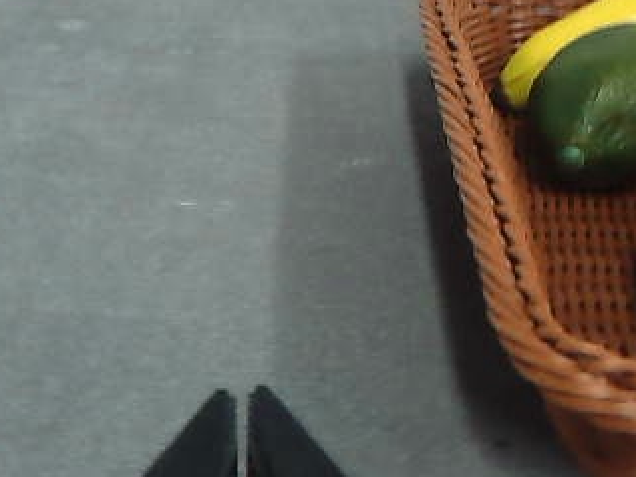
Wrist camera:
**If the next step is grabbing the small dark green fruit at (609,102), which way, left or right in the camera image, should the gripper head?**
right

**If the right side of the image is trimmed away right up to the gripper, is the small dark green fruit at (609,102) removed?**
yes

